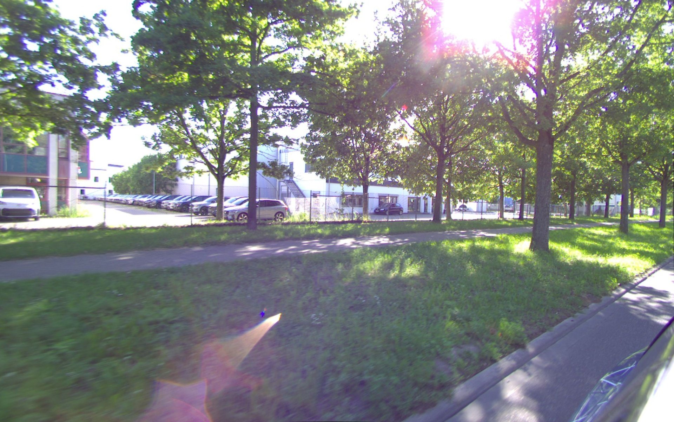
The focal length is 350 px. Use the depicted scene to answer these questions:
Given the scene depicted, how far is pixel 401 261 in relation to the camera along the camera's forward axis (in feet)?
26.7

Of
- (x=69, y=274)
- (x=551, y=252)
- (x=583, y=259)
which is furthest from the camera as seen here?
(x=551, y=252)

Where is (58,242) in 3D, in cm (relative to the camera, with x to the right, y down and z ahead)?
(-698, 86, 886)

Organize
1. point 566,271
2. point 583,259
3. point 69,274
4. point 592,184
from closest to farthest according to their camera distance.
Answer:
point 69,274
point 566,271
point 583,259
point 592,184

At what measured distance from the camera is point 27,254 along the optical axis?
7231mm

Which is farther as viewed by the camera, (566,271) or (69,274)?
(566,271)

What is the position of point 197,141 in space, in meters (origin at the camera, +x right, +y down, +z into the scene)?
(-6.35, -2.97, 16.34)

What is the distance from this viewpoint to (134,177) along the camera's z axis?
2637 inches

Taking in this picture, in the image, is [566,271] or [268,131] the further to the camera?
[268,131]

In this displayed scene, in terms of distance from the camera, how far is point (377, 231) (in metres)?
14.1

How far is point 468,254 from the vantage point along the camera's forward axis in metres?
9.33

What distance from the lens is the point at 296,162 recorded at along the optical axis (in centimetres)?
4378

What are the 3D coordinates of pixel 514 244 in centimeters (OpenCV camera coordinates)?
(583, 118, 1120)

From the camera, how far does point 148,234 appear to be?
11014mm

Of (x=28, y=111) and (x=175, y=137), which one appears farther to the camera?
(x=175, y=137)

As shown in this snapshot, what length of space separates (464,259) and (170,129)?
13292 mm

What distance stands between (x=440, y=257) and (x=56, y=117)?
12.9 m

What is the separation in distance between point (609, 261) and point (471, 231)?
722 centimetres

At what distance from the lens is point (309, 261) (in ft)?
24.8

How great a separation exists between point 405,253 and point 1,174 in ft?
87.6

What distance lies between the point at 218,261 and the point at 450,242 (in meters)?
7.70

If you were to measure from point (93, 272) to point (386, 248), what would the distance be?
662 cm

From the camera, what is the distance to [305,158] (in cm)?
2301
